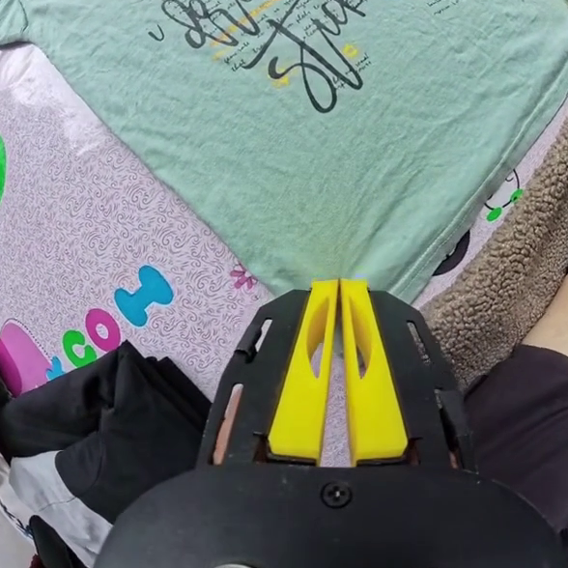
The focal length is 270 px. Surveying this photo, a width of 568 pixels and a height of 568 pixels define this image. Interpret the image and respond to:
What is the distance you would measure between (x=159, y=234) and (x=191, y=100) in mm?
103

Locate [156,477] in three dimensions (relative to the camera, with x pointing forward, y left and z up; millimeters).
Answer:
(165, 103, -143)

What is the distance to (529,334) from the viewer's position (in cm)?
18.7

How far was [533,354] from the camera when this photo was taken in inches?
6.05

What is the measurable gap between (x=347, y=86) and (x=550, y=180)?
186 millimetres

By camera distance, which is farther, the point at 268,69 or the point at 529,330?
the point at 529,330

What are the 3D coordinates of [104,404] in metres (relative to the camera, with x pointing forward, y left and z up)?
(0.178, 0.143, -0.091)

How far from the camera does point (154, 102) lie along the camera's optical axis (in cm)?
17.3

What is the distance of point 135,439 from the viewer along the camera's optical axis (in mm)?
161

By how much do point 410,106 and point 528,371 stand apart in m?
0.227

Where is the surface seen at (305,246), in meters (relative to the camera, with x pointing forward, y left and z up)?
(0.195, -0.015, 0.027)

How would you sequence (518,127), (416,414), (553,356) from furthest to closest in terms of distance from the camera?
(518,127) → (553,356) → (416,414)

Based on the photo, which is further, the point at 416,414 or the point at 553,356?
the point at 553,356

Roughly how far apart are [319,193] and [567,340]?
23.3 centimetres

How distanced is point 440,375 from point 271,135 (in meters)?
0.179

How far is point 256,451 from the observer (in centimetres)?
6.2

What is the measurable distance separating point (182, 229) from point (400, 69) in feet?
0.680

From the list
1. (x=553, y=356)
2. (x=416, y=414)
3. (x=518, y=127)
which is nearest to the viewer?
(x=416, y=414)

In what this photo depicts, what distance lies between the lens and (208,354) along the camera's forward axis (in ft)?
0.726

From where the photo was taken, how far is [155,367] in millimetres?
204

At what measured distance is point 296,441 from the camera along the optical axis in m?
0.063

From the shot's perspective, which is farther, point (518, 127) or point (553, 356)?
point (518, 127)

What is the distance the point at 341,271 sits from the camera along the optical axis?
200 millimetres
